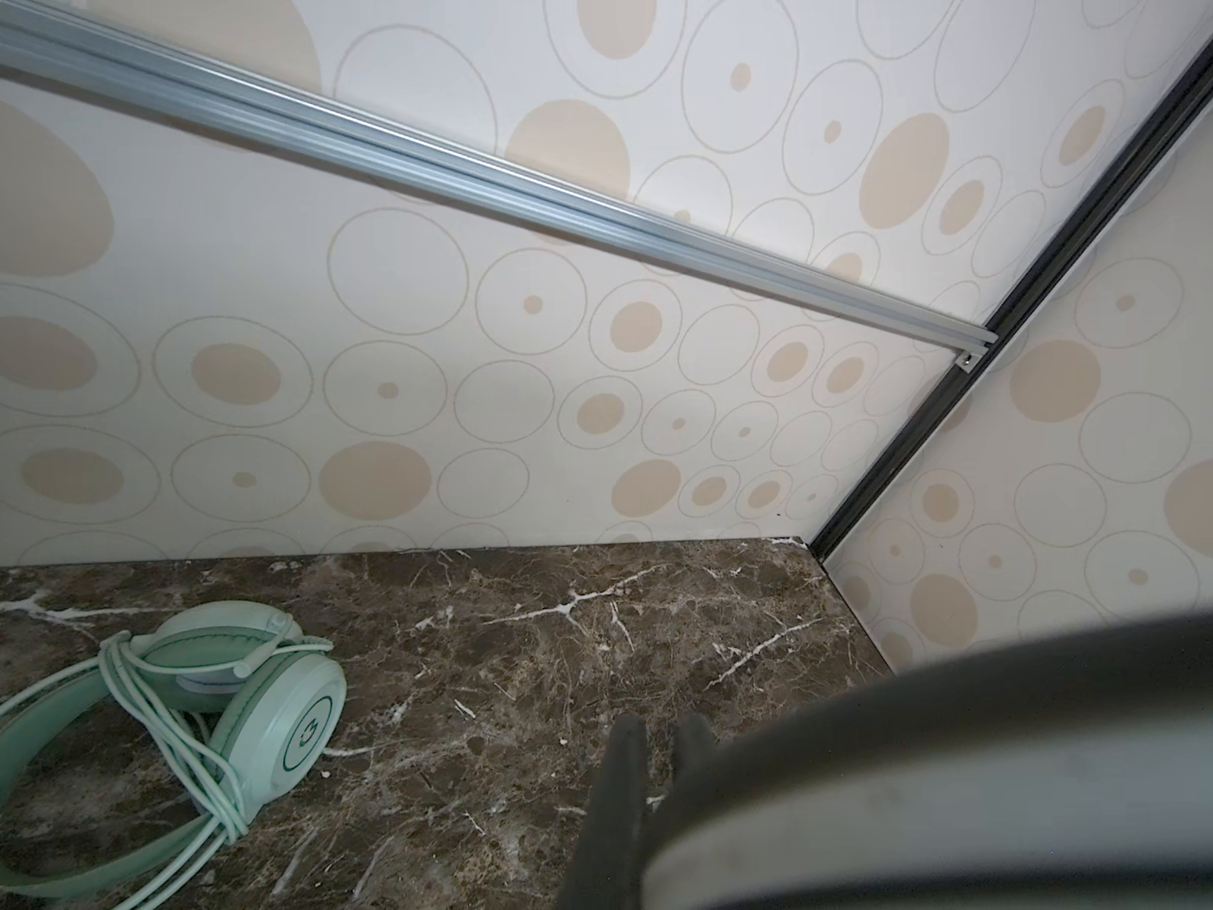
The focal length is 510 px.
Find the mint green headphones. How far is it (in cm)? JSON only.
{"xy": [232, 661], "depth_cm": 38.0}
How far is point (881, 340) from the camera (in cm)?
69.1
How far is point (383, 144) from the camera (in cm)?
33.6
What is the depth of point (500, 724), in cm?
51.1
